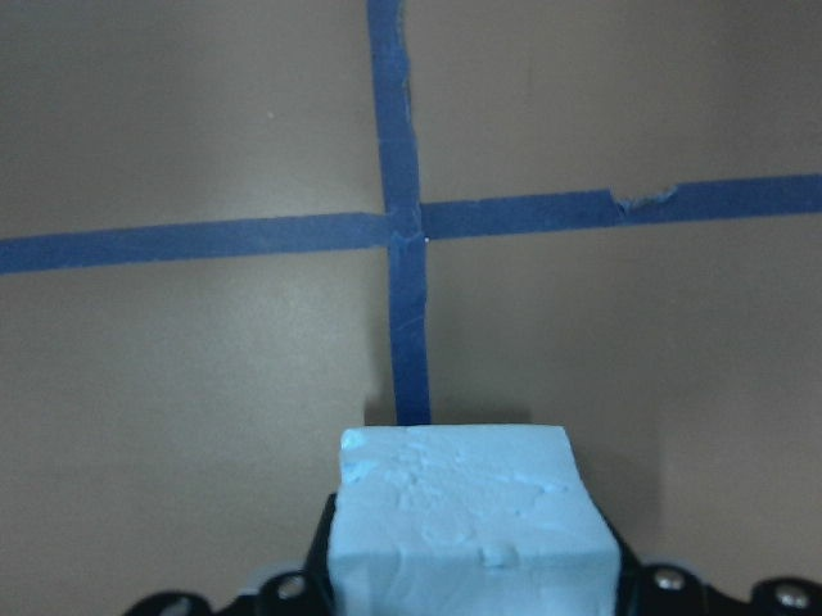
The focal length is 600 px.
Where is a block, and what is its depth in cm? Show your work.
Pixel: (464, 520)
Endpoints: (333, 520), (603, 520)
Size in pixels = 603 − 333 = 270 px
Real size ≈ 5.7 cm
Distance from the camera = focal length × real size ÷ size in pixels = 600 × 5.7 ÷ 270 = 12.7 cm
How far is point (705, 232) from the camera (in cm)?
15.5
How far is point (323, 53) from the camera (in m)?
0.151
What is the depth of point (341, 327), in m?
0.169
